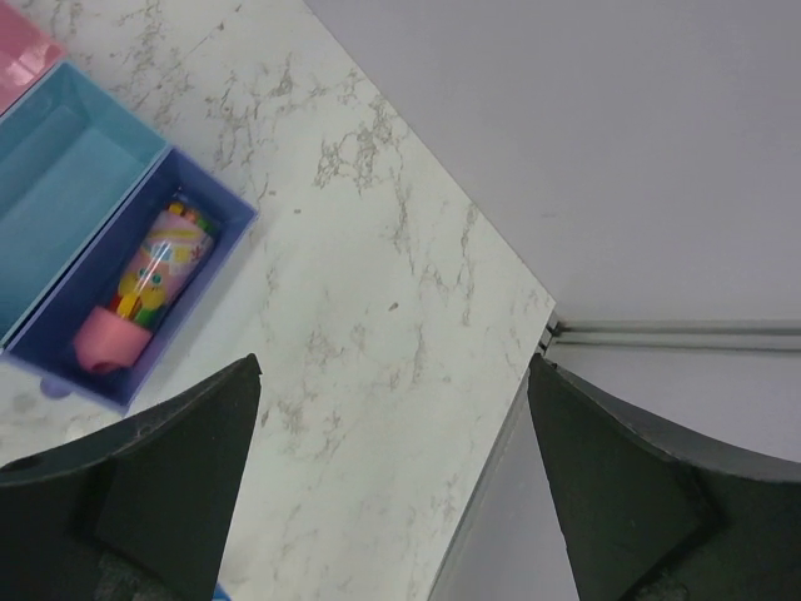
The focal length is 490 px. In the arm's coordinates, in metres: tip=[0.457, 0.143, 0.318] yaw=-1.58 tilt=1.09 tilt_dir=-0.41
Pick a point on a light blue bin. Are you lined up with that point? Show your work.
Light blue bin: at (76, 150)
Where the gripper would land if it went straight down: (166, 355)
Gap right in the picture ≈ -0.068 m
Gap up in the picture ≈ 0.150 m
Picture right, in the arm's axes = (cos(yaw), sin(yaw)) = (cos(-1.58), sin(-1.58)) = (-0.009, -1.000)
Picture up, in the arm's axes = (-sin(yaw), cos(yaw)) = (1.000, -0.009)
Move = gap right * picture right + gap up * picture up = -0.068 * (-0.009, -1.000) + 0.150 * (1.000, -0.009) = (0.151, 0.067) m
New position = tip + move = (0.457, 0.143) + (0.151, 0.067) = (0.608, 0.210) m
Distance to move = sqrt(0.151^2 + 0.067^2) = 0.165 m
Lined up (within 0.02 m)? 0.165 >= 0.02, so no
